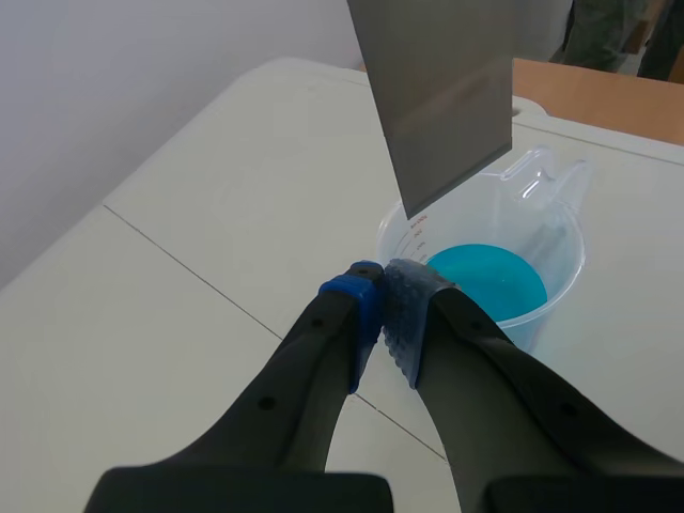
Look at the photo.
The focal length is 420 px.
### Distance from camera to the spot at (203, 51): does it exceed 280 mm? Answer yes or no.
yes

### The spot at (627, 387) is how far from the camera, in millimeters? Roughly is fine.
221 mm

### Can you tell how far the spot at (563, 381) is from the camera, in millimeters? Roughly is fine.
67 mm

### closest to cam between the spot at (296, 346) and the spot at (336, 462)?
the spot at (296, 346)

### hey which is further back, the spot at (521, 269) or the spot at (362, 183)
the spot at (362, 183)

